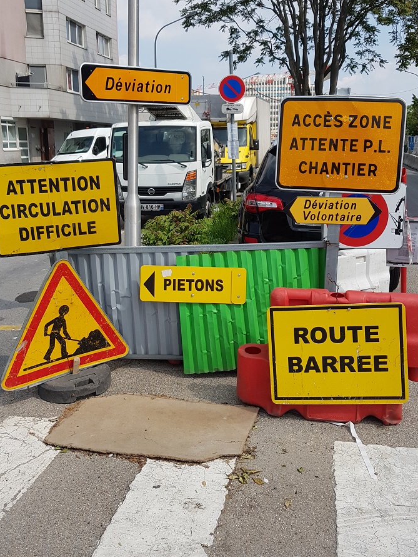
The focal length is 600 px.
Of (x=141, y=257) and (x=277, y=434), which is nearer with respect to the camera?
(x=277, y=434)

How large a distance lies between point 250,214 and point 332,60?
1426 centimetres

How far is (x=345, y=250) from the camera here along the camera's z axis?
604cm

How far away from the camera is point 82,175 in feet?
16.0

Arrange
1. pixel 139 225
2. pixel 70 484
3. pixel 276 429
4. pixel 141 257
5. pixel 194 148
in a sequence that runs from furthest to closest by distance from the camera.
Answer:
1. pixel 194 148
2. pixel 139 225
3. pixel 141 257
4. pixel 276 429
5. pixel 70 484

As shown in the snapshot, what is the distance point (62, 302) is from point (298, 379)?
1.96 meters

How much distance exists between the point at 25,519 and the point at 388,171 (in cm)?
358

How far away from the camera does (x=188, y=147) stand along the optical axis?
1389 cm

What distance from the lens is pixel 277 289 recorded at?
15.6 feet

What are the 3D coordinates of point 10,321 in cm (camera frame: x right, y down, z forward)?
(-236, 51, 712)

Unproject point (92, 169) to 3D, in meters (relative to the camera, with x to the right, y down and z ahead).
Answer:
(-0.96, -0.89, 4.89)

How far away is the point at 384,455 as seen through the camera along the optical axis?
393 centimetres

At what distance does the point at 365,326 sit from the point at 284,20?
17358mm

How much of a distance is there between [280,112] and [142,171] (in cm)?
893

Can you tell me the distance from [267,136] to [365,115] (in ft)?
80.7

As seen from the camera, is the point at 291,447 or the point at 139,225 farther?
the point at 139,225

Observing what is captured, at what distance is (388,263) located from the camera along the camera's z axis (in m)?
6.64

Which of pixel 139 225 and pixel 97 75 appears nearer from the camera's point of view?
pixel 97 75

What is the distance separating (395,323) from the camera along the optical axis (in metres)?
4.28

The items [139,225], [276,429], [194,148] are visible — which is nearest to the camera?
[276,429]

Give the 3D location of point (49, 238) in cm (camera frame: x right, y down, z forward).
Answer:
(-129, -32, 482)

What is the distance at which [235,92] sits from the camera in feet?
40.3

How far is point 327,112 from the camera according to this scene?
4672mm
